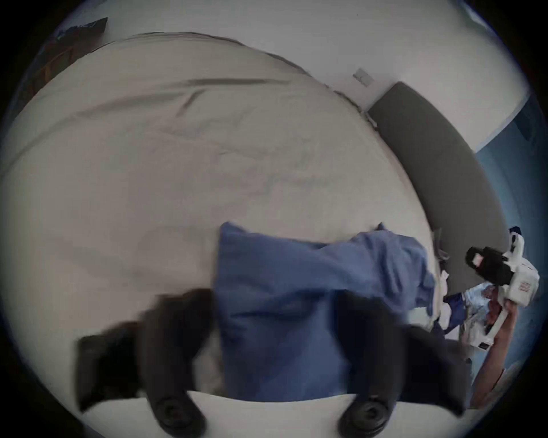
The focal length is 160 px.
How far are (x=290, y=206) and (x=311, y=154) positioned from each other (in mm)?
125

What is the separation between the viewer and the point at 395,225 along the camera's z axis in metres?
0.335

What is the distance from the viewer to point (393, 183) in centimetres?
48.7

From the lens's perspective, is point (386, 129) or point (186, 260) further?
point (386, 129)

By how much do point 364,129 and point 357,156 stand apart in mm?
484

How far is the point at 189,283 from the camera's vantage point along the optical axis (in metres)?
0.097

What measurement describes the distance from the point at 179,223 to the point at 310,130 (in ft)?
0.966

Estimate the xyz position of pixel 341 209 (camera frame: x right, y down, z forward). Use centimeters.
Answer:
(10.0, -1.5, 22.7)

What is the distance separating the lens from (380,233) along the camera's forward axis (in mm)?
238

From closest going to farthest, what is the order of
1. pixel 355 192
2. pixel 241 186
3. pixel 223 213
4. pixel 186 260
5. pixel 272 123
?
pixel 186 260 < pixel 223 213 < pixel 241 186 < pixel 272 123 < pixel 355 192

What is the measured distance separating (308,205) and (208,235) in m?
0.121

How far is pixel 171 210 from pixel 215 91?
224 millimetres

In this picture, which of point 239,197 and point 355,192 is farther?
point 355,192

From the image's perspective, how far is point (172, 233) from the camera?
0.105 metres

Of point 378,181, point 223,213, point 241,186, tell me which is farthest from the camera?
point 378,181

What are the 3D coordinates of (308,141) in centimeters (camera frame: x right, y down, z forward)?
(6.2, -13.9, 26.3)

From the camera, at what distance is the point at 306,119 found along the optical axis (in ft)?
1.022

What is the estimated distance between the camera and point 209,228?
4.82 inches

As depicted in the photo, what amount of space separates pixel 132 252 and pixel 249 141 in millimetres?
173

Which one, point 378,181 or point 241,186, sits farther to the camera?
point 378,181

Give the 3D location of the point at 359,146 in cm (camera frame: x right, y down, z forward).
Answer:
(27.1, -23.0, 43.5)

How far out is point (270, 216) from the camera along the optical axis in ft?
0.518

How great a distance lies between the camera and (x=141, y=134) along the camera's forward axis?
11.6 cm
